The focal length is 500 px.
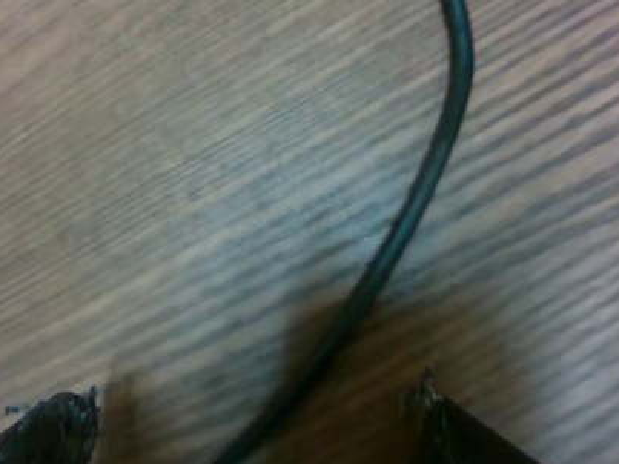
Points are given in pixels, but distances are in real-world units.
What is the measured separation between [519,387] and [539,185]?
0.135 ft

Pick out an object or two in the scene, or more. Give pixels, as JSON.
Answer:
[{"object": "strand", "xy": [412, 225]}]

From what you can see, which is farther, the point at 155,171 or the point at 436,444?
the point at 155,171

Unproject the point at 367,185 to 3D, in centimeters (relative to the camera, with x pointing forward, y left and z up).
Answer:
(11.1, -1.2, 1.0)

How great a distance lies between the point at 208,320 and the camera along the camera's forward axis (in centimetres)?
10.8

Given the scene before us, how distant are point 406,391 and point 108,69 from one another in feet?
0.339

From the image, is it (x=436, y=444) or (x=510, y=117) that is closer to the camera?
(x=436, y=444)

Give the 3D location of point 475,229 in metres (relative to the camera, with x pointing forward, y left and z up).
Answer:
(0.107, -0.034, 0.000)

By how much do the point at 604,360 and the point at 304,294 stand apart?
5.9cm

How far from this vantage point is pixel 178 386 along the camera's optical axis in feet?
0.348

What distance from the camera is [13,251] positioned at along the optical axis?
4.54 inches

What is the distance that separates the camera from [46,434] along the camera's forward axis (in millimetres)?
70

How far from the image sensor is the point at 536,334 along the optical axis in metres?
0.102

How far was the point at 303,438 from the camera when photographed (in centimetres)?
10.2

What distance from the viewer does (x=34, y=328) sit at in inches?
4.38

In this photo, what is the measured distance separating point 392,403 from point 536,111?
0.068m

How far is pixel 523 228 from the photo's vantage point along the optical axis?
0.106 metres
